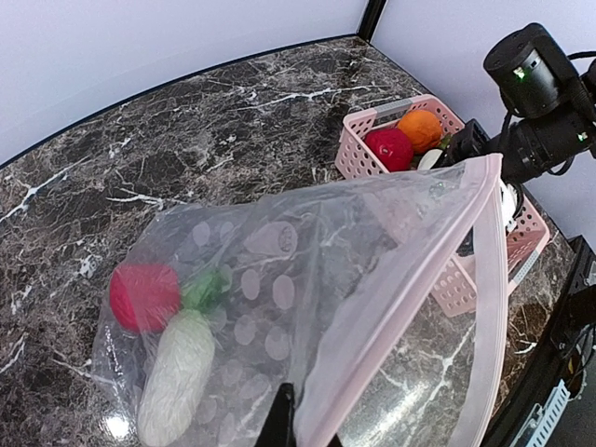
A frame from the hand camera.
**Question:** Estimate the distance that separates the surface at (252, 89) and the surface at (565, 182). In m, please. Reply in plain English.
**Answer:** The Euclidean distance from the surface at (252, 89) to the surface at (565, 182) measures 0.662m.

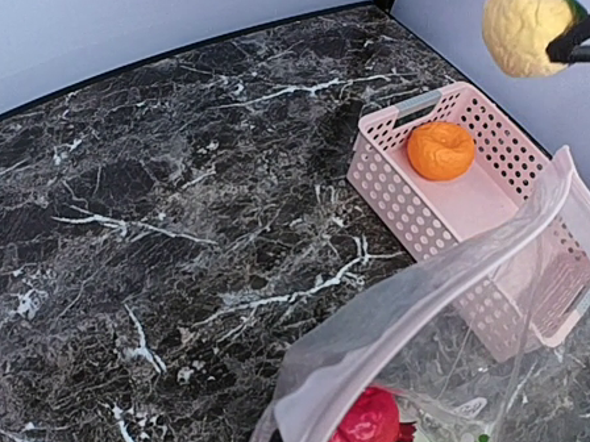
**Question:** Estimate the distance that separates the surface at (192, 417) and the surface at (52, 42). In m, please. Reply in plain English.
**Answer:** The Euclidean distance from the surface at (192, 417) to the surface at (52, 42) measures 0.451m.

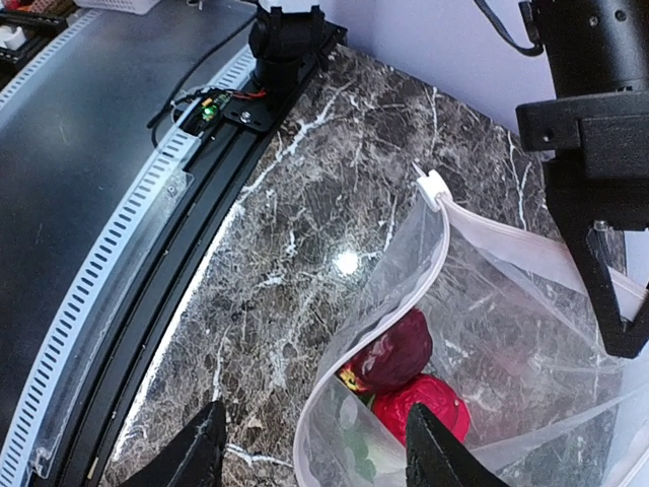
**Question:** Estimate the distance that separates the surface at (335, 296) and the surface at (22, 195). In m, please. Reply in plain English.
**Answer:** The Euclidean distance from the surface at (335, 296) to the surface at (22, 195) measures 0.433m.

